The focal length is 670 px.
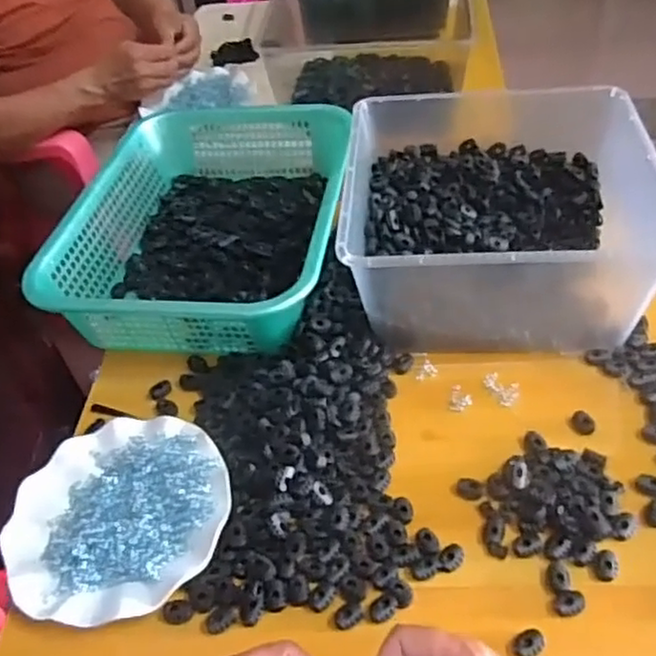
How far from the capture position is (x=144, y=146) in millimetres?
867

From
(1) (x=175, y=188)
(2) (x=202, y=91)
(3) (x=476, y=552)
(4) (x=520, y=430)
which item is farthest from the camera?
(2) (x=202, y=91)

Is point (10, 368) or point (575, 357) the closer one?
point (575, 357)

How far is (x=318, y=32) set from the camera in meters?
1.237

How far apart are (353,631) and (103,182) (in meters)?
0.577

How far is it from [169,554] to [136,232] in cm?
44.2

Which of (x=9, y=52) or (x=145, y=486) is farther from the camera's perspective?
(x=9, y=52)

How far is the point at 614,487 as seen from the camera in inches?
21.11

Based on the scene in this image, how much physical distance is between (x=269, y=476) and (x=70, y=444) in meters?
0.192

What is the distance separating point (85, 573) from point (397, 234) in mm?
427

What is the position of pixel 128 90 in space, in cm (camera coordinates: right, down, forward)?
(-30.9, -36.8, 103.4)

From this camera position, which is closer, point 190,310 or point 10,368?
point 190,310

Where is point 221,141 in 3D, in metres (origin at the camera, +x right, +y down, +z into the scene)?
(-0.157, -0.273, 0.978)

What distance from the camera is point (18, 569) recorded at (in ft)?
1.734

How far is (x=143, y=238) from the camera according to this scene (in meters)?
0.835

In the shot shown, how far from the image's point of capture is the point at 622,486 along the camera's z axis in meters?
0.538

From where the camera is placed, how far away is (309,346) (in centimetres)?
64.3

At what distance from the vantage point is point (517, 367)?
652 millimetres

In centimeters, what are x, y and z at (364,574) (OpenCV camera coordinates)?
(2.8, 19.1, 51.5)

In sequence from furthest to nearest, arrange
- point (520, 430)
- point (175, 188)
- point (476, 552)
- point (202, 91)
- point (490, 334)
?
point (202, 91), point (175, 188), point (490, 334), point (520, 430), point (476, 552)

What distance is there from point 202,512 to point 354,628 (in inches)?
5.98

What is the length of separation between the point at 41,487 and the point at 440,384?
0.370m

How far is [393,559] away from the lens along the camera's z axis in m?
0.517
